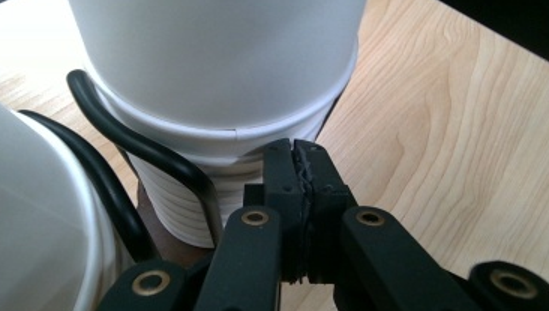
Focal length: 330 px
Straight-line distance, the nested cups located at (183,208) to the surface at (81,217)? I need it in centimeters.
6.1 cm

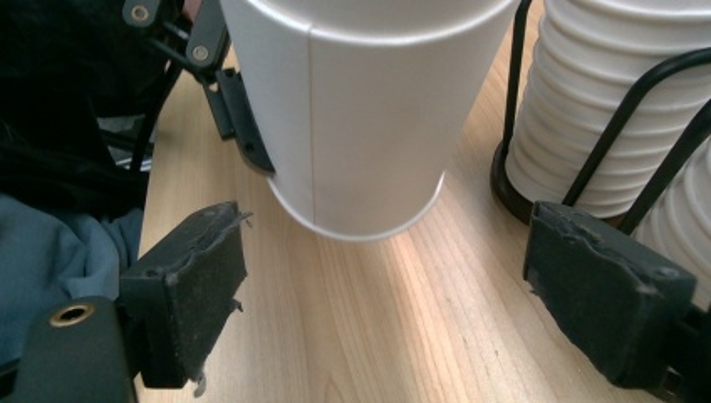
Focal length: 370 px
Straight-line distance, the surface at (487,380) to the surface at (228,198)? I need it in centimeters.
22.6 cm

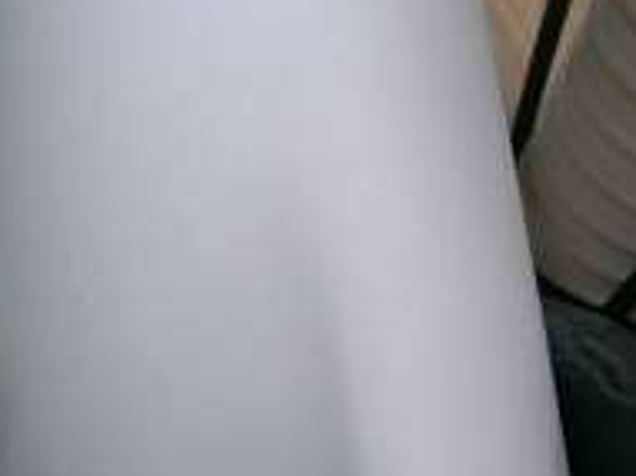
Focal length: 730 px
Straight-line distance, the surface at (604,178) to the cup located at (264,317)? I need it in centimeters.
16.6 cm

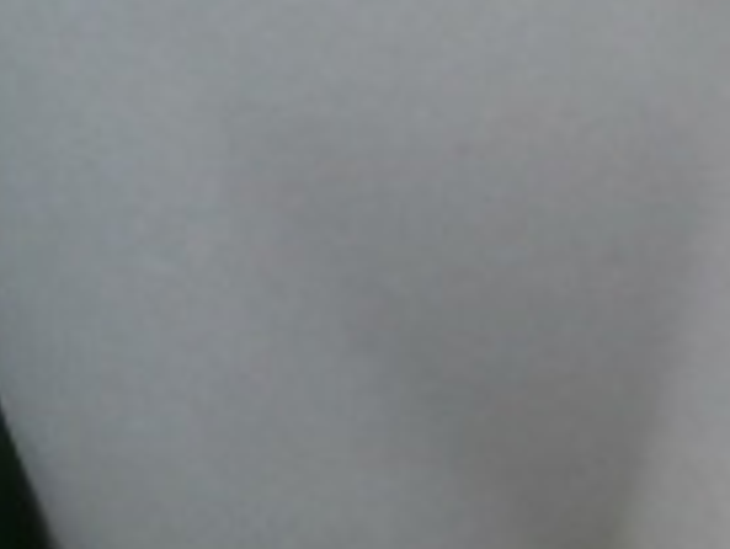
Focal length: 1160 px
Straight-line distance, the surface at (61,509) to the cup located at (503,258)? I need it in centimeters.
3.5 cm

